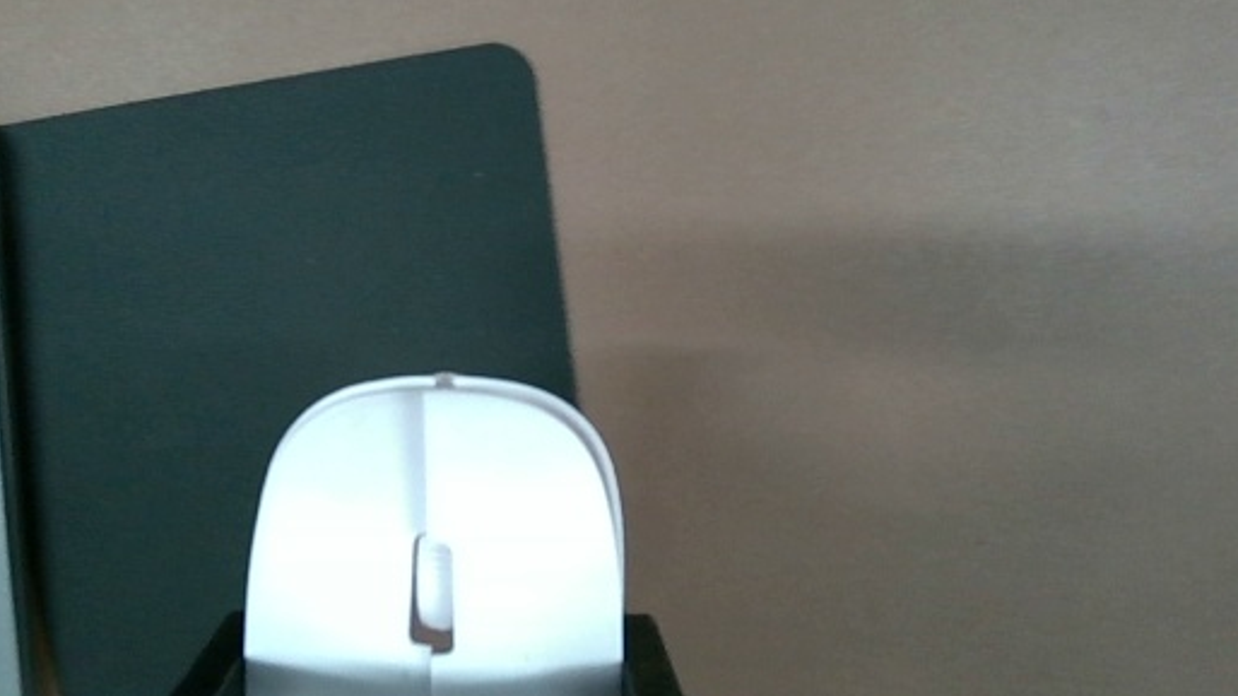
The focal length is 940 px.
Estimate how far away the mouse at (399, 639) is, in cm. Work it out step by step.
Actual span ≈ 5.4 cm
Edges: (246, 639), (622, 639)
Span in the image = 622 − 246 = 376 px
Depth = focal length × actual span / span in the image = 940 × 5.4 / 376 = 13.5 cm
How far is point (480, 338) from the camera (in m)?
0.25
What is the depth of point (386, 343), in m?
0.25
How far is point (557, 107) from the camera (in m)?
0.24
